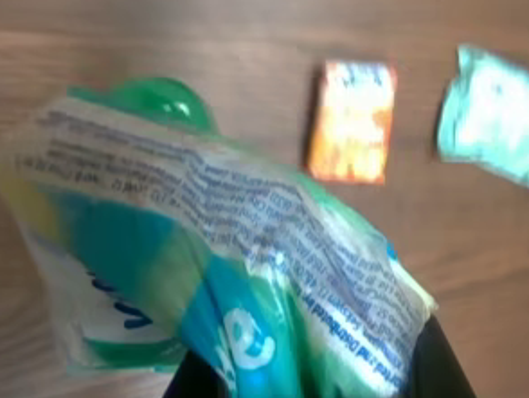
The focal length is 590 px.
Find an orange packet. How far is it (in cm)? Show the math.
Position in the image: (358, 81)
Opposite edges: (344, 180), (361, 61)
Apparent size = √((361 − 344)² + (180 − 61)²) = 120 px
Real size ≈ 7.8 cm
Depth = focal length × real size ÷ apparent size = 590 × 7.8 ÷ 120 = 38.4 cm
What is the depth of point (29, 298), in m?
0.370
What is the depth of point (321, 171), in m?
0.378
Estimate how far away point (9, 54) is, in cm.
35.5
